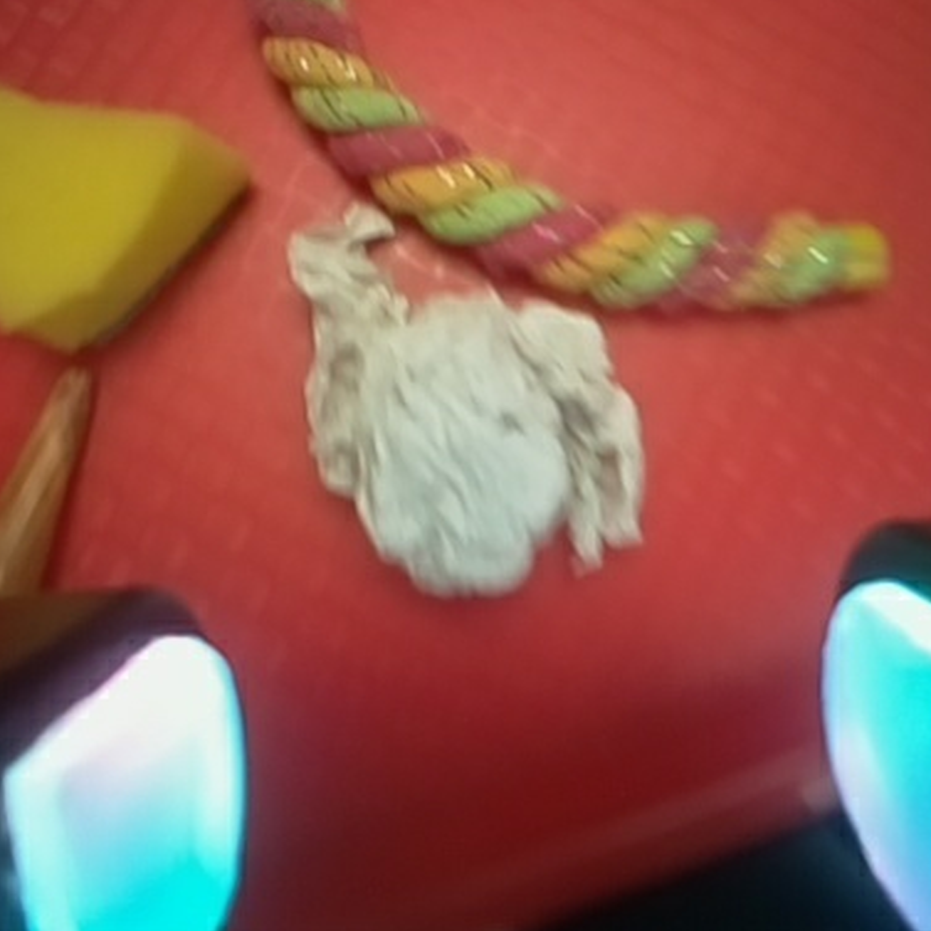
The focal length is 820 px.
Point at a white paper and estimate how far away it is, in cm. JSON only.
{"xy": [465, 425], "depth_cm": 11.7}
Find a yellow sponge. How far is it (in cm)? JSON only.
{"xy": [25, 193], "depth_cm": 12.4}
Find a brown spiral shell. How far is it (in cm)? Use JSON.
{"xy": [16, 502], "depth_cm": 13.7}
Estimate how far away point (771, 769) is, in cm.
14.4
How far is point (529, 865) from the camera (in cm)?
13.7
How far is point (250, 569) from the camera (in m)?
0.148
